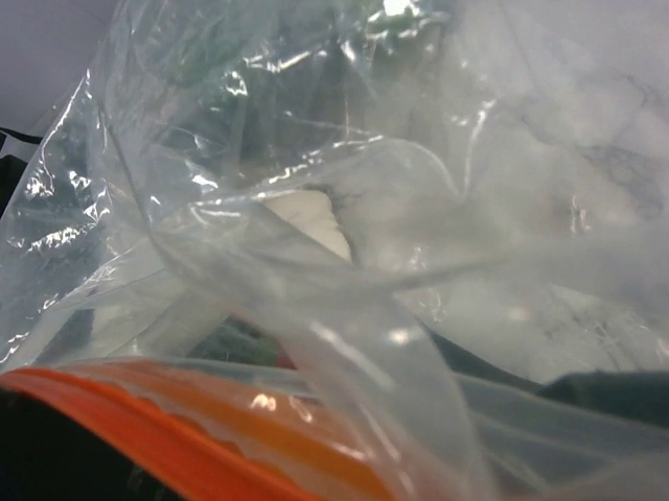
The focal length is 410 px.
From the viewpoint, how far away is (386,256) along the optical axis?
17.6cm

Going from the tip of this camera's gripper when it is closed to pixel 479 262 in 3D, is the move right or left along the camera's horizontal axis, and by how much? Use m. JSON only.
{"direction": "right", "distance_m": 0.060}

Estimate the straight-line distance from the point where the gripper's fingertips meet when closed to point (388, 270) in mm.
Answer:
39

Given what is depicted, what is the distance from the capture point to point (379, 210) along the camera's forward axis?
7.36 inches

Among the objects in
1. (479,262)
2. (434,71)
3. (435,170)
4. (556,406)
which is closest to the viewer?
(556,406)

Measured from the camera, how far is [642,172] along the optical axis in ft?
0.44

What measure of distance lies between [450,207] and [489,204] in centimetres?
1.6

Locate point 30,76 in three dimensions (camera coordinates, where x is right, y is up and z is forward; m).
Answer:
(-0.408, 0.235, 0.543)

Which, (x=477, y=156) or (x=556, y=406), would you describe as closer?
(x=556, y=406)

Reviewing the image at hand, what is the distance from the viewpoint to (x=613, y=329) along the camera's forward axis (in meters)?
0.12

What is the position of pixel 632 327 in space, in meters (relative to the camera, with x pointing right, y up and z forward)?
(0.087, -0.022, 0.120)

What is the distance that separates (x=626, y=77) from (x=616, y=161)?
0.116 ft

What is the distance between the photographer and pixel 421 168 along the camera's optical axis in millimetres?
183

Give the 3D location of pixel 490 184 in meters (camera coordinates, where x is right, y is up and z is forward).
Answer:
(0.061, 0.027, 0.163)

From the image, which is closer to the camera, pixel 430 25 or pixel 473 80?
pixel 473 80

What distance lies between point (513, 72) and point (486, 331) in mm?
114

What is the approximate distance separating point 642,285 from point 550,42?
11.2 cm

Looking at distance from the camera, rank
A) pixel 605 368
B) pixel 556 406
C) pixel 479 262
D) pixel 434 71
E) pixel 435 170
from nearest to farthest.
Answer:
pixel 556 406, pixel 605 368, pixel 479 262, pixel 435 170, pixel 434 71

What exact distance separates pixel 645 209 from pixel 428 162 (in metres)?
0.08

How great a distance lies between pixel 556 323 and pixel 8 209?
15.09 inches

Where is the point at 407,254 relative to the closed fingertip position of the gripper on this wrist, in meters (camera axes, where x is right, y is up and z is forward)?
(0.036, 0.018, 0.022)

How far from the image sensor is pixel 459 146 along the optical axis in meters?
0.18

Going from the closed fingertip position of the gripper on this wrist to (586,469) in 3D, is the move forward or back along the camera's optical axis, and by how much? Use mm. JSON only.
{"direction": "back", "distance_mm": 115}

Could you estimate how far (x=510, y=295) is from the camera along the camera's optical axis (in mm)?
142

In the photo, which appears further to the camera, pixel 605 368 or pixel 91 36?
pixel 91 36

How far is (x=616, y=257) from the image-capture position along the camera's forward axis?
0.13m

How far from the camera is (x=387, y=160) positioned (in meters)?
0.20
